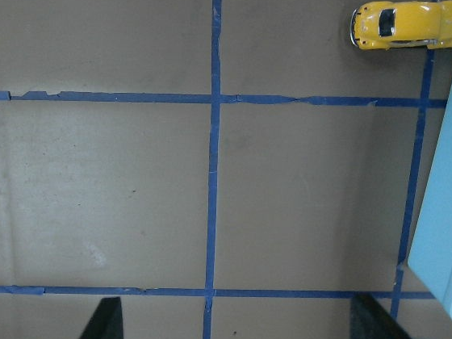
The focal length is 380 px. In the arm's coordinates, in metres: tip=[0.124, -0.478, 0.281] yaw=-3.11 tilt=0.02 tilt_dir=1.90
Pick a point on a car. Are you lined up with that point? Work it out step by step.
Car: pixel (402, 25)
Going straight down, the gripper lands at: (214, 185)
Gap right in the picture ~ 0.187 m
Gap up in the picture ~ 0.167 m
Picture right, in the arm's axes = (cos(yaw), sin(yaw)) = (cos(-3.11), sin(-3.11)) = (-1.000, -0.032)
Picture up, in the arm's axes = (-sin(yaw), cos(yaw)) = (0.032, -1.000)
Move = gap right * picture right + gap up * picture up = 0.187 * (-1.000, -0.032) + 0.167 * (0.032, -1.000) = (-0.182, -0.173) m
Goal = tip + move = (0.124, -0.478) + (-0.182, -0.173) = (-0.058, -0.651) m
Length of the move = sqrt((-0.182)**2 + (-0.173)**2) = 0.251 m
Lined up (within 0.02 m)? 0.251 >= 0.02, so no
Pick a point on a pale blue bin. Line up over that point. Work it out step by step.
Pale blue bin: pixel (440, 218)
Going straight down, the gripper lands at: (214, 185)
Gap right in the picture ~ 0.243 m
Gap up in the picture ~ -0.033 m
Picture right, in the arm's axes = (cos(yaw), sin(yaw)) = (cos(-3.11), sin(-3.11)) = (-1.000, -0.032)
Picture up, in the arm's axes = (-sin(yaw), cos(yaw)) = (0.032, -1.000)
Move = gap right * picture right + gap up * picture up = 0.243 * (-1.000, -0.032) + (-0.033) * (0.032, -1.000) = (-0.244, 0.025) m
Goal = tip + move = (0.124, -0.478) + (-0.244, 0.025) = (-0.120, -0.453) m
Length of the move = sqrt((-0.244)**2 + 0.025**2) = 0.245 m
Already lined up (within 0.02 m)? 0.245 >= 0.02, so no
